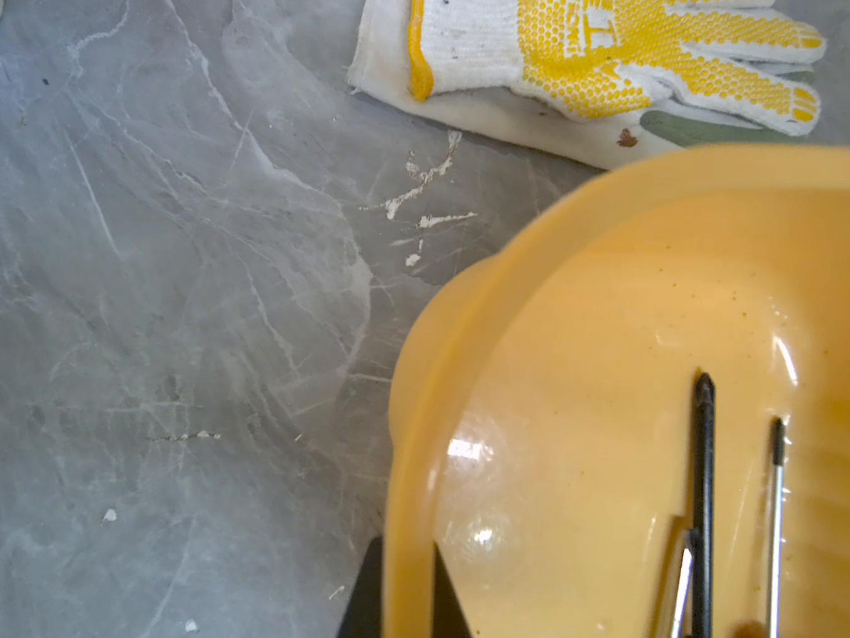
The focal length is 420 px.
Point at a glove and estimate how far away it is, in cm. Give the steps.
Location: (599, 34)
Opposite edges: (411, 20), (823, 52)
Apparent size = sqrt((823 - 411)^2 + (52 - 20)^2) = 413 px
Real size ≈ 22.8 cm
Distance from the camera = focal length * real size / apparent size = 420 * 22.8 / 413 = 23.2 cm
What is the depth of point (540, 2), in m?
0.219
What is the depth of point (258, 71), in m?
0.210
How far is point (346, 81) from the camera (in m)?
0.214
